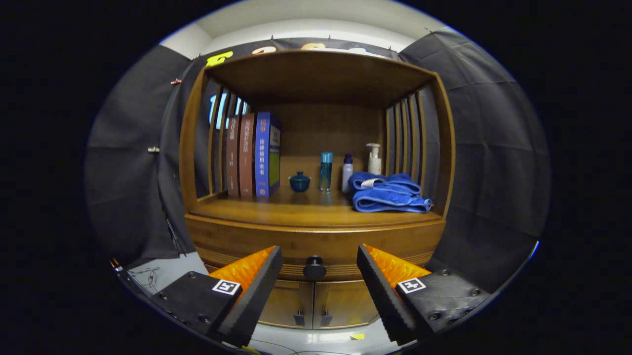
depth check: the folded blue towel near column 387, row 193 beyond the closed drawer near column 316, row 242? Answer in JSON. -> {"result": true}
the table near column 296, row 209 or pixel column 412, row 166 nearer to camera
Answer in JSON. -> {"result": "table near column 296, row 209"}
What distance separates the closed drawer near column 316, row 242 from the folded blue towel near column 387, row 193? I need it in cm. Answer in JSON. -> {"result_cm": 18.1}
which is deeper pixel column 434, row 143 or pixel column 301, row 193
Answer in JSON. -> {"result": "pixel column 434, row 143"}
